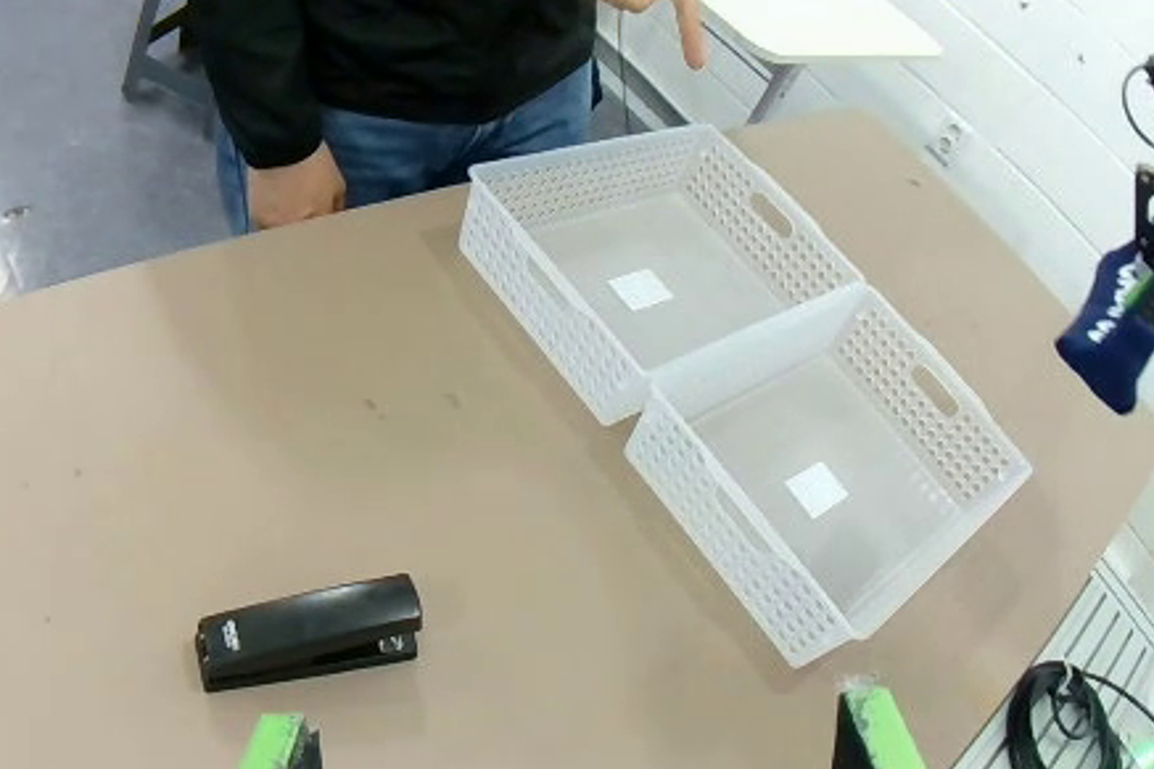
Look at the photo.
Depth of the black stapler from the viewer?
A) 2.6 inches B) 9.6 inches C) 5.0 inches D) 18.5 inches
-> D
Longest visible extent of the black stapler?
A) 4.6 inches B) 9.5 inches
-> A
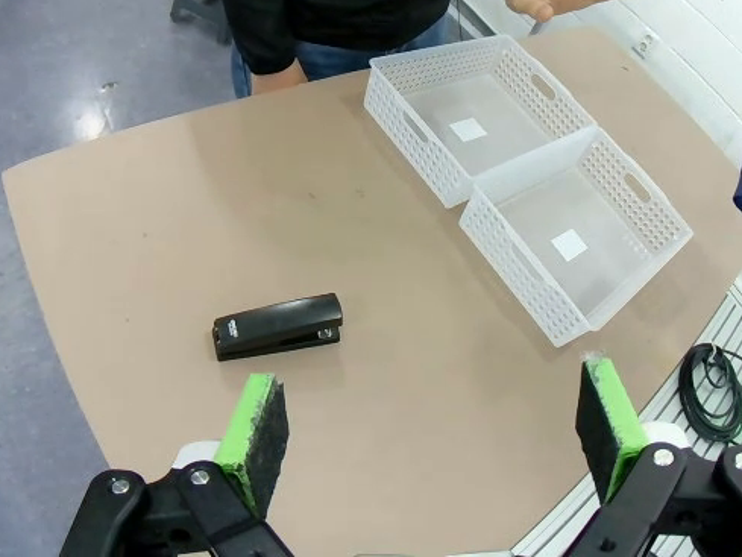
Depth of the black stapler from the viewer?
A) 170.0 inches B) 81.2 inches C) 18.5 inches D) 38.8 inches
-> C
